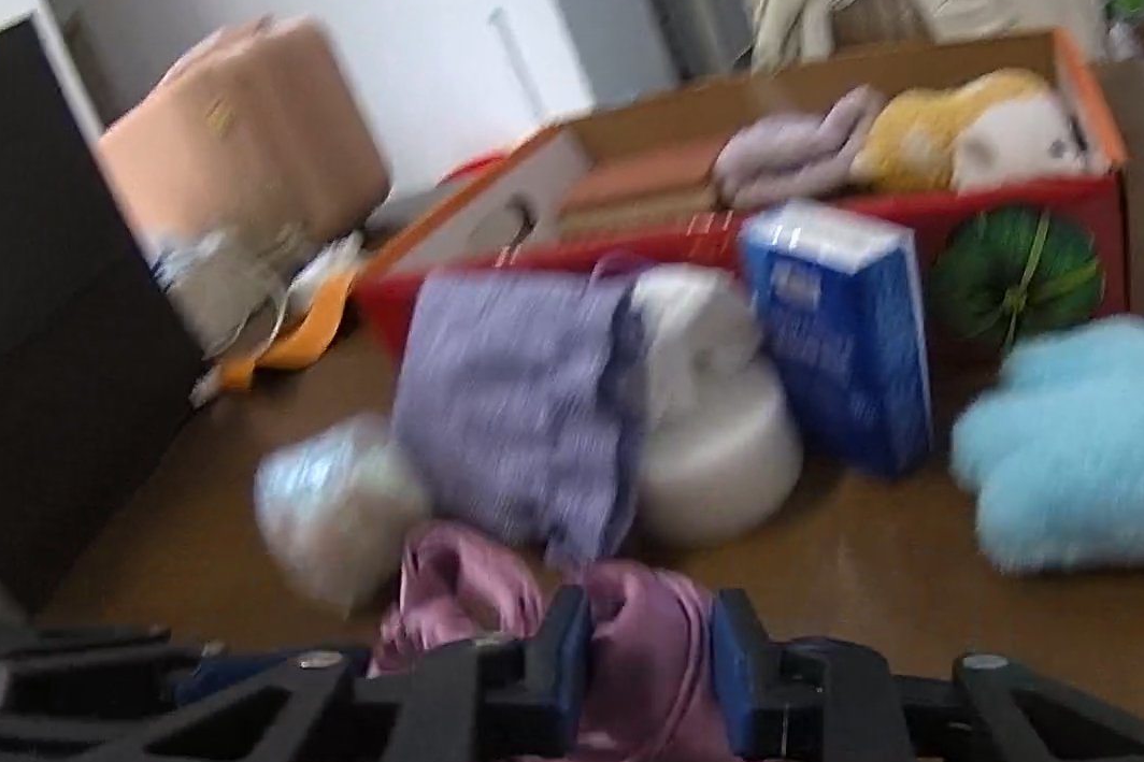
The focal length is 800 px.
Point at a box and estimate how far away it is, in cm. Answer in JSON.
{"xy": [837, 290], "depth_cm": 20.3}
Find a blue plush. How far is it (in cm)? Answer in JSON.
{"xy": [1117, 446], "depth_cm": 16.3}
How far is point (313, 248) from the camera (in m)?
0.64
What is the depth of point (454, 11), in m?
2.61
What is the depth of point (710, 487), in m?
0.23
